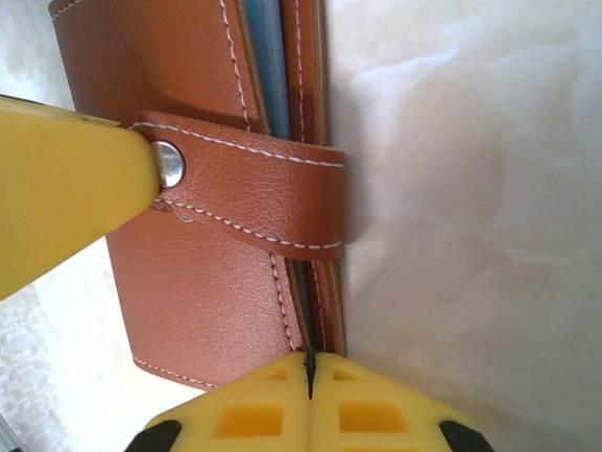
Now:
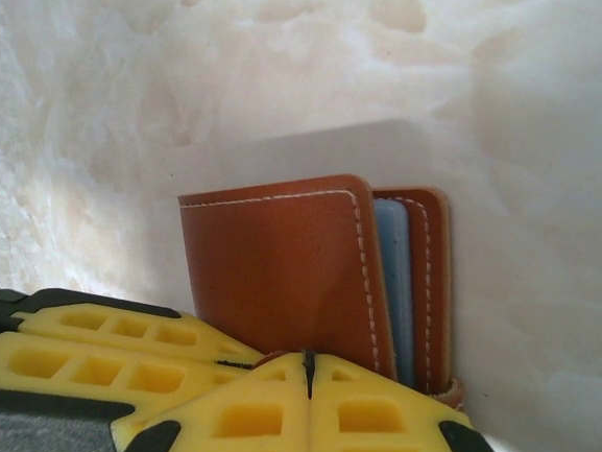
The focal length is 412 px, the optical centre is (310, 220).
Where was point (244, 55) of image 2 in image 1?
out of view
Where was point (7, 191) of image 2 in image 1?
out of view
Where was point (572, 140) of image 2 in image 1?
out of view
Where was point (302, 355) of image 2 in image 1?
on the gripper
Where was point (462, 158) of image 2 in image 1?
out of view
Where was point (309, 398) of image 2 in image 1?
on the gripper
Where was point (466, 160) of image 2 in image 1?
out of view
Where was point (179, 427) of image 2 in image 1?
on the gripper
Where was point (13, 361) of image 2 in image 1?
out of view
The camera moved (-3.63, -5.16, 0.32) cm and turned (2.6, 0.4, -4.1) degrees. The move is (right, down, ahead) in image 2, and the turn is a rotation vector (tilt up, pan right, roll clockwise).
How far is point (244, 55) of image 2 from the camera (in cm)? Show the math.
In image 1: out of view, so can't triangulate
Estimated depth ≈ 11.7 cm
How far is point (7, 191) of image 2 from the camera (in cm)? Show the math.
In image 1: out of view, so can't triangulate
Estimated depth ≈ 29.1 cm
